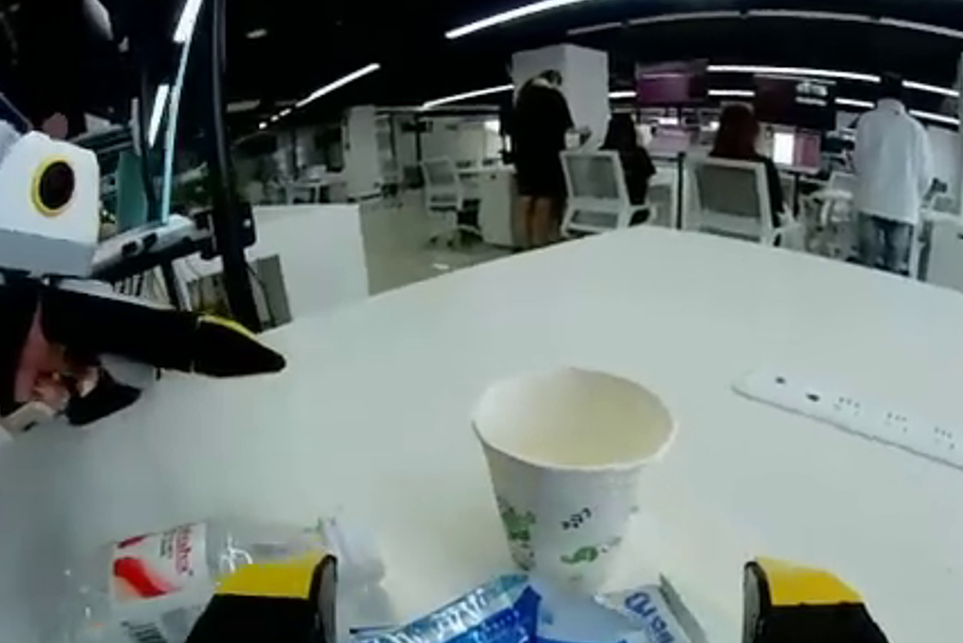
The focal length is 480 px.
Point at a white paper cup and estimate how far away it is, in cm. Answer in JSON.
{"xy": [569, 436], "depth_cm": 19.6}
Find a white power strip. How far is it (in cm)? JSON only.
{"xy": [851, 414], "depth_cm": 29.3}
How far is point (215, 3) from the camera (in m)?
0.38
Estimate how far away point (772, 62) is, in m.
4.07
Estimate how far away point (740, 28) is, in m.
4.02
